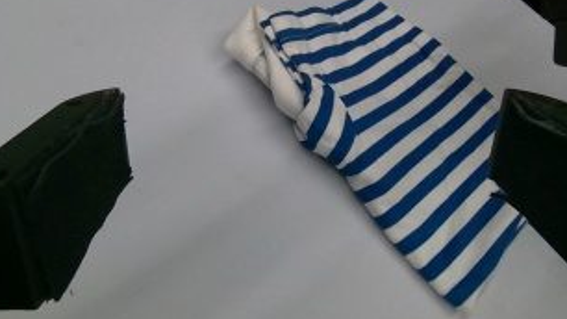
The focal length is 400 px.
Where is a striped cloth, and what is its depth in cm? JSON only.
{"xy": [391, 110], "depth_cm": 28.0}
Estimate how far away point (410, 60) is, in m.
0.31
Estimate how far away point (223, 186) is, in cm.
23.2
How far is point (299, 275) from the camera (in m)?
0.22
